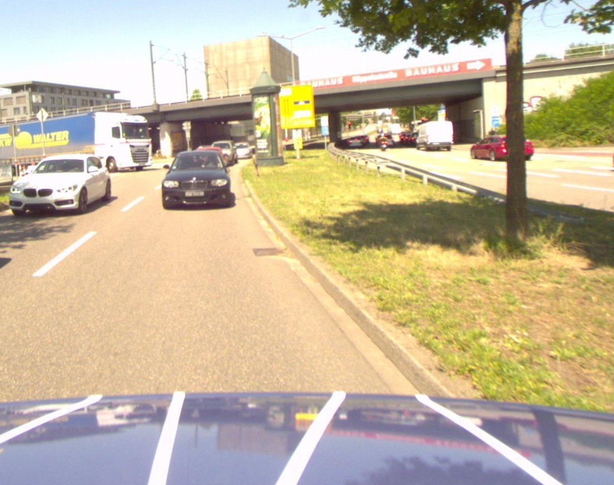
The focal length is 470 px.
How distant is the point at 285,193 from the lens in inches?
535

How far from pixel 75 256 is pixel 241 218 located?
4.36m

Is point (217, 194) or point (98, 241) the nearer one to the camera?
point (98, 241)

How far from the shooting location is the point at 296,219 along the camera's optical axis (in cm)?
921

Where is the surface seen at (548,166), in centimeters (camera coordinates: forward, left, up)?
(2575, -1075, 382)

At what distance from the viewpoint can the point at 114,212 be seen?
11.7 meters

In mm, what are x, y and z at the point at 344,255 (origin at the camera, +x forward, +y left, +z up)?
(6819, -417, -145)

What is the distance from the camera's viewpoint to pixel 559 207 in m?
12.5

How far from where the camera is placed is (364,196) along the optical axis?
45.2 ft

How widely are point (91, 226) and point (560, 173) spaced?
61.3ft

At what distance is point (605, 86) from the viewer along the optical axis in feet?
132

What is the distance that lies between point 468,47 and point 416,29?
152cm

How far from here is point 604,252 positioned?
7.33 meters

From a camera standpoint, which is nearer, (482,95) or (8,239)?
(8,239)

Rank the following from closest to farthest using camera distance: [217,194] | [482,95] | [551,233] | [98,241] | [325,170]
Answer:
1. [98,241]
2. [551,233]
3. [217,194]
4. [325,170]
5. [482,95]

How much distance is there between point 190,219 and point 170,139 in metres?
52.0

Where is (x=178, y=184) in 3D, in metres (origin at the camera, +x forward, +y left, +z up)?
(11.31, 3.19, 1.37)

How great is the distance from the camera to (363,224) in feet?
30.5

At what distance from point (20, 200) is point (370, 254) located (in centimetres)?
771

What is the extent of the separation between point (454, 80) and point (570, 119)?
36.3 feet

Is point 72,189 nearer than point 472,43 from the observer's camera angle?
No

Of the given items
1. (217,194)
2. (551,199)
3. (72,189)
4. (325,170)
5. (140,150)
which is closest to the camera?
(72,189)

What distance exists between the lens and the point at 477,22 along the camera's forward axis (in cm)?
731
